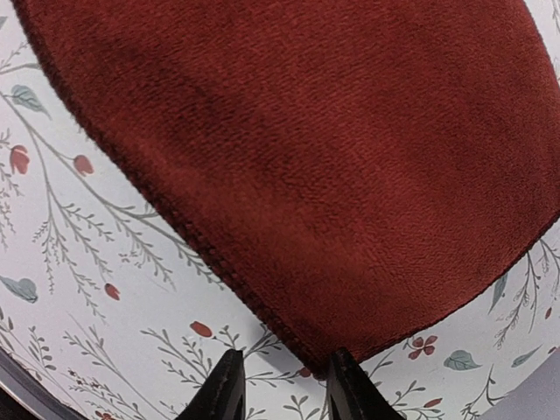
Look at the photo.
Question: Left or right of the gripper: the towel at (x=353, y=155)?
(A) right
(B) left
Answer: (A)

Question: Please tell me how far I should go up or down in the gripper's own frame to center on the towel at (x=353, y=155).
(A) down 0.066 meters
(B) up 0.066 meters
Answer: (B)

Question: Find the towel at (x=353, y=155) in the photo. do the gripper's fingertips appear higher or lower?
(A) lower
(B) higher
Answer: (A)

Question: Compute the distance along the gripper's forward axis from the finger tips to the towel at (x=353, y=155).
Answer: 0.016 meters

